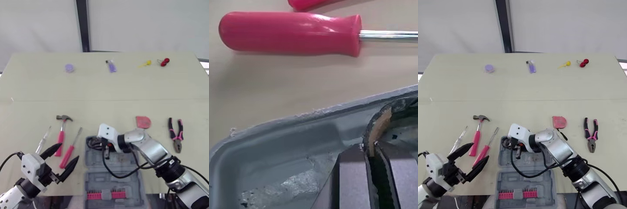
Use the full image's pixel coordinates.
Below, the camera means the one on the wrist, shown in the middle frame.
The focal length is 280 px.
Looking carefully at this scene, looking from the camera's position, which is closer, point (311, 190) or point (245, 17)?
point (311, 190)

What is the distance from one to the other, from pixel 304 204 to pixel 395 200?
0.068 metres

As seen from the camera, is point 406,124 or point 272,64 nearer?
point 406,124

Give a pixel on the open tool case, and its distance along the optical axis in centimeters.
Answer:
(255, 170), 13.9 centimeters

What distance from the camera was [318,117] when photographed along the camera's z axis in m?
0.127

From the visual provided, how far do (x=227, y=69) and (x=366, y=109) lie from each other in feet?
0.380

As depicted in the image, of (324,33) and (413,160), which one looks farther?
(324,33)

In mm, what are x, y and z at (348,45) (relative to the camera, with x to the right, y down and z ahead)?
(21, -34, 165)

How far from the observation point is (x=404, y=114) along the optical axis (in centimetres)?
11.4

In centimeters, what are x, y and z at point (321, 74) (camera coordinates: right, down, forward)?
(0.5, -1.8, 17.4)

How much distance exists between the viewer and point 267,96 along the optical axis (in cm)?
17.7

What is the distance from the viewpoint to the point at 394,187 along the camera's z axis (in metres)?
0.067

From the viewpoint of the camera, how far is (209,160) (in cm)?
12.9

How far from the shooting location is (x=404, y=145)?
0.116m

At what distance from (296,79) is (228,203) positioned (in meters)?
0.083

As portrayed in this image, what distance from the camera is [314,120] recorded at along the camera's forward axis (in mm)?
128

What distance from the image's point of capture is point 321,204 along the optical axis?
0.066 m
